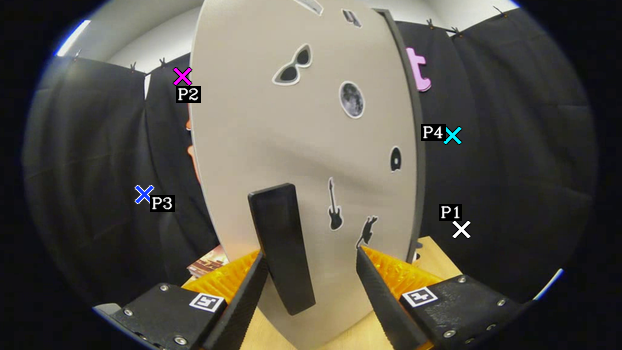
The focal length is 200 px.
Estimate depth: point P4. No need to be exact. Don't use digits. thirty-three inches
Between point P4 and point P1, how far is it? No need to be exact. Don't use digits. twenty-six inches
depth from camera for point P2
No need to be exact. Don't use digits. thirty-four inches
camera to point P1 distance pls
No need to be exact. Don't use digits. thirty-six inches
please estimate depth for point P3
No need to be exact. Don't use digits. thirty-three inches
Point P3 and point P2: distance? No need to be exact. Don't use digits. thirty-three inches
